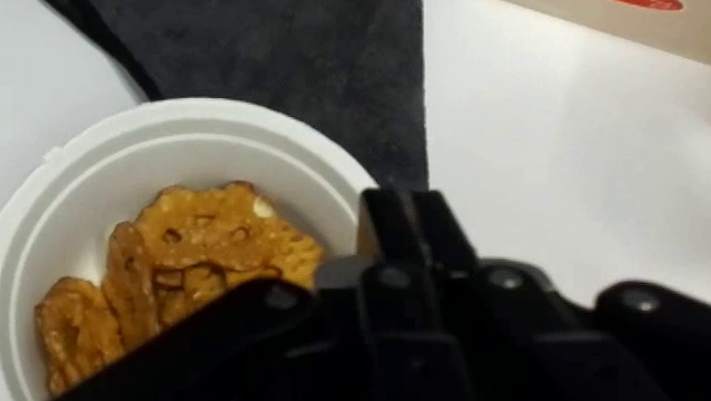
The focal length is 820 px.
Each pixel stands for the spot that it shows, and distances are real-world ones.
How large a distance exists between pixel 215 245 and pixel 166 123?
50 mm

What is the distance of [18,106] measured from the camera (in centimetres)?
35.5

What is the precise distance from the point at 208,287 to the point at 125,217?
0.158 feet

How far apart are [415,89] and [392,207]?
22.6 centimetres

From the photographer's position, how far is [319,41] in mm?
385

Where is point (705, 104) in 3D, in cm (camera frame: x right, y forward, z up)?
(16.9, 42.2, 4.8)

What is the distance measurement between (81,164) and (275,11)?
5.49 inches

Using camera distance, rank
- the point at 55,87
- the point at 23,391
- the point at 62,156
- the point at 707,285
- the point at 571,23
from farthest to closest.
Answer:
the point at 571,23 > the point at 707,285 > the point at 55,87 > the point at 62,156 > the point at 23,391

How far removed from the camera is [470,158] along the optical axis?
38.7 centimetres

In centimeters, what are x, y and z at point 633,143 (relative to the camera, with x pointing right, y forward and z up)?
(13.0, 40.6, 2.8)

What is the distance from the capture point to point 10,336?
271 mm

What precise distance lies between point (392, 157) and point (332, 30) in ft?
0.238

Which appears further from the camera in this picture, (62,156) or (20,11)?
(20,11)

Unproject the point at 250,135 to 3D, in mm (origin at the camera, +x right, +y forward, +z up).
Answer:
(-40, 311, 25)

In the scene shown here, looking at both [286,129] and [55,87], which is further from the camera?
[55,87]

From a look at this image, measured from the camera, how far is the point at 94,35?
371mm

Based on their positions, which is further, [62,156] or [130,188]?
[130,188]

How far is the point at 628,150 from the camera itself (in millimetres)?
404

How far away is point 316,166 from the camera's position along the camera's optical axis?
31.3 cm

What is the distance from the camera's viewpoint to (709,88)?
42.5 cm

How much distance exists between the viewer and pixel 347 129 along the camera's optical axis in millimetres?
366

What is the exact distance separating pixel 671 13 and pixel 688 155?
0.221ft

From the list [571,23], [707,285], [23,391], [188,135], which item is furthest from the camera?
[571,23]
